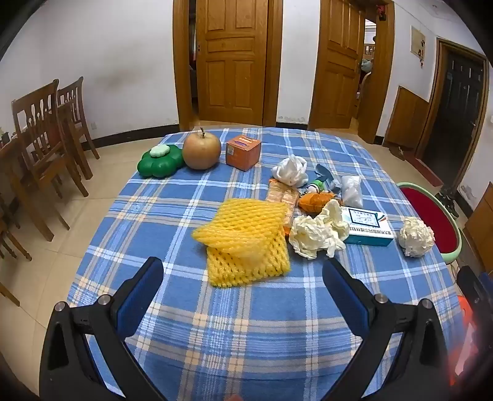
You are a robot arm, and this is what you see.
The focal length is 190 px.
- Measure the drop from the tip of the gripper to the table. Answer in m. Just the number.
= 0.063
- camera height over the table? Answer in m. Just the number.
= 0.177
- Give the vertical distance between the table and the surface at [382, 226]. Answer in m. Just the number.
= 0.018
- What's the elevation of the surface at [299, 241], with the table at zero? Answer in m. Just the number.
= 0.025
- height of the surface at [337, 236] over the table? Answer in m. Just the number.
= 0.025
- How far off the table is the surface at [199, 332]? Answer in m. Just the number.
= 0.000
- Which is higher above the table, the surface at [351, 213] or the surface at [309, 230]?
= surface at [309, 230]
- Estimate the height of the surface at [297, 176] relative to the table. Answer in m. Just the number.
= 0.031
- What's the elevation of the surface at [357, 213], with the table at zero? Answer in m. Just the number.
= 0.018
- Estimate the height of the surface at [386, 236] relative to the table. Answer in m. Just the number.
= 0.017
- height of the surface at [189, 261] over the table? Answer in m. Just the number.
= 0.000
